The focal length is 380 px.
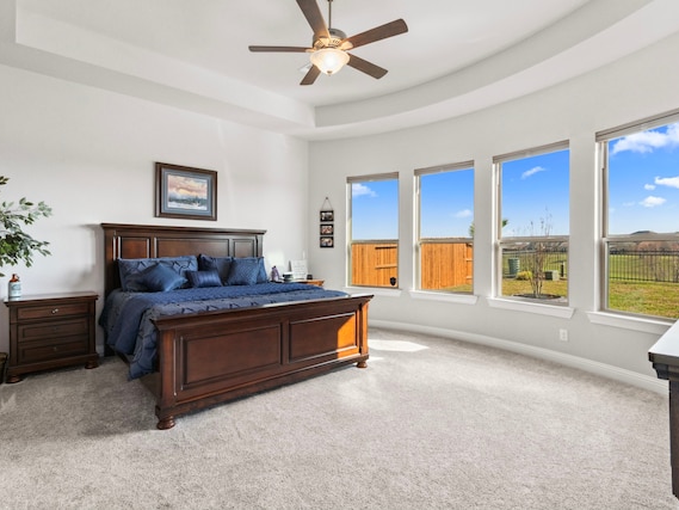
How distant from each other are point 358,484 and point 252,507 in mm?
505

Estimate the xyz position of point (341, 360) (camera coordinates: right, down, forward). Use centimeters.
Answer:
(2, 95, 346)

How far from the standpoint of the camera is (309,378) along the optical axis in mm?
3252

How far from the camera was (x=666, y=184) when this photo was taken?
125 inches

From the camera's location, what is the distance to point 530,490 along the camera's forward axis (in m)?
1.81

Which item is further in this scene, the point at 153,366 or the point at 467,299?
the point at 467,299

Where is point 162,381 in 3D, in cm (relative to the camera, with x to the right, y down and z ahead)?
(-112, 80, 241)

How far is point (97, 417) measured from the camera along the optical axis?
2528 mm

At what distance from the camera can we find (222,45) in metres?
3.66

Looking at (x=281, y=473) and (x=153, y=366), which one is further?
(x=153, y=366)

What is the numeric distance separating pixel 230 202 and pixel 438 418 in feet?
12.3

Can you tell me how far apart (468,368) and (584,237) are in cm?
164

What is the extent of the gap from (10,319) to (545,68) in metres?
5.15

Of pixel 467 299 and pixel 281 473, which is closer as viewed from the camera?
pixel 281 473

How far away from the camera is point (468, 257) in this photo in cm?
483

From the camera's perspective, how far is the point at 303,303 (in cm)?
315

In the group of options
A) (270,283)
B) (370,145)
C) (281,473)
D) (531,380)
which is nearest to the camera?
(281,473)

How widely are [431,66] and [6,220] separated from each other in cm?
427

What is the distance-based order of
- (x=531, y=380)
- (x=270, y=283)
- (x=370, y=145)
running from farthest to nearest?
1. (x=370, y=145)
2. (x=270, y=283)
3. (x=531, y=380)

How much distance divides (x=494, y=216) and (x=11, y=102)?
16.6ft

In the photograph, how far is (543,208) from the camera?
4117 millimetres

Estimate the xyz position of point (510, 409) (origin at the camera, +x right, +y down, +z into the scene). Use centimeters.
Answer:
(119, 108, 271)

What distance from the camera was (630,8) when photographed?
8.89 ft
